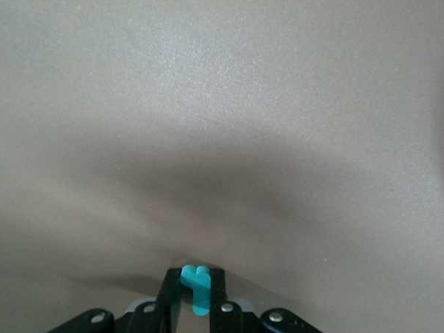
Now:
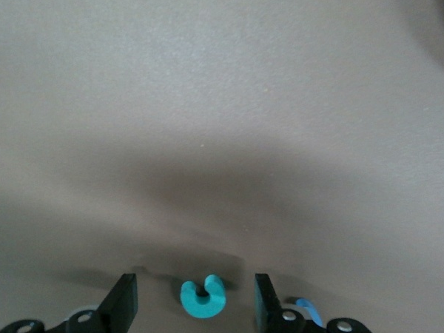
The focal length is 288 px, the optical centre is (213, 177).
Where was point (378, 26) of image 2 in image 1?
[431, 210]
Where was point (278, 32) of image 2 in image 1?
[341, 211]
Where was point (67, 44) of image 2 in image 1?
[146, 211]
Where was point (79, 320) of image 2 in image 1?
on the gripper
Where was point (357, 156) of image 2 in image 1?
[403, 316]
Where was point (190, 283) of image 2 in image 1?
out of view
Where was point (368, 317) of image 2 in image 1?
out of view
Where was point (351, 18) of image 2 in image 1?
[407, 203]
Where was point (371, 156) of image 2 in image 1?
[416, 317]
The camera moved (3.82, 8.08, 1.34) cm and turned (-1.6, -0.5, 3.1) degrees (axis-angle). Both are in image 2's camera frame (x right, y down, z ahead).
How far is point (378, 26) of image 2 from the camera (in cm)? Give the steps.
Match in image 1: (431, 210)
Lens distortion: small
Without the rotation = (431, 210) rotated by (1.6, 0.5, -3.1) degrees = (436, 190)
Shift in y = 190 - 26 = 164 px
Pixels from centre = 190 - 177 = 13 px
Depth = (focal length · move down - pixels from centre · move ahead) / shift = (288 · 8.08 - 13 · 1.34) / 164 = (2327.04 - 17.42) / 164 = 2309.62 / 164 = 14.1 cm
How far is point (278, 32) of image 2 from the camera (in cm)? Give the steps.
Match in image 1: (341, 211)
Lens distortion: small
Without the rotation = (341, 211) rotated by (1.6, 0.5, -3.1) degrees = (345, 196)
Shift in y = 196 - 32 = 164 px
Pixels from centre = 196 - 177 = 19 px
Depth = (focal length · move down - pixels from centre · move ahead) / shift = (288 · 8.08 - 19 · 1.34) / 164 = (2327.04 - 25.46) / 164 = 2301.58 / 164 = 14.0 cm
